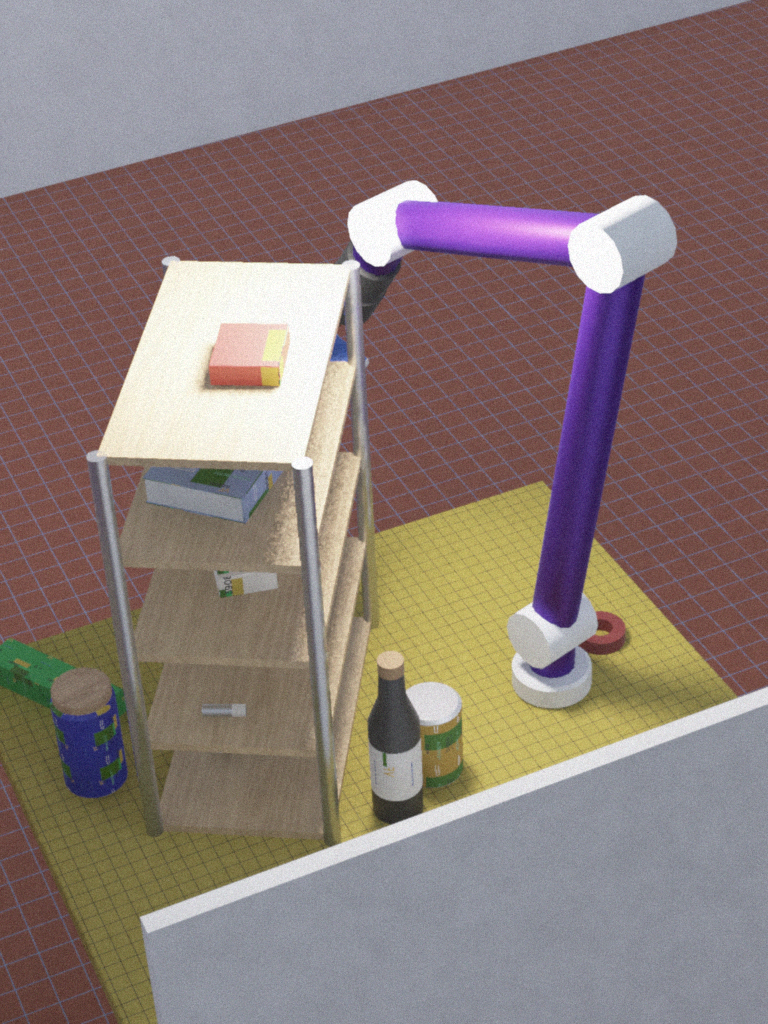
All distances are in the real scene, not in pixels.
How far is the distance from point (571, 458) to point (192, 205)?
9.535ft

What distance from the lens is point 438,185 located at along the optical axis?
504.6 centimetres

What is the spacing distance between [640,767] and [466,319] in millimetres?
2718

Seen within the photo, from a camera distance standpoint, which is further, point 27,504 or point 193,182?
point 193,182

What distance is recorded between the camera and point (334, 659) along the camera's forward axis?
2.400 m

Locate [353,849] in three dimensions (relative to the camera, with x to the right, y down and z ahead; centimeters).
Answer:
(-2.7, 30.1, 181.6)

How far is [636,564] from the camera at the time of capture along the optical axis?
3836 millimetres

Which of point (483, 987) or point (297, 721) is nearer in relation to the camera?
point (483, 987)

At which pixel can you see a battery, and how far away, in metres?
(223, 710), 2.320 metres

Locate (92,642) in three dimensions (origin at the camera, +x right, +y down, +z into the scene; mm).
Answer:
(-381, 170, 2662)

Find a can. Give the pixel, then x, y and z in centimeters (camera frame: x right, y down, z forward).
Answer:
[439,732], at (6.4, 25.6, 236.7)

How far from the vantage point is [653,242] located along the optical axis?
2.074 m

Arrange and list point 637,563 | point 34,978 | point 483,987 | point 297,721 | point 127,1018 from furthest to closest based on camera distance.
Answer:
point 637,563, point 34,978, point 297,721, point 127,1018, point 483,987

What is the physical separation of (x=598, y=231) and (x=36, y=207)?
320.8cm

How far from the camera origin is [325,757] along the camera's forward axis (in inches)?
89.37

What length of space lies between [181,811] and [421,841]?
2.053 ft

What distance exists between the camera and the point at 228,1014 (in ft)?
6.082

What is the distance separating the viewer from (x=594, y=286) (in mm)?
2098

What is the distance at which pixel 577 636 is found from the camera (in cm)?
248.4
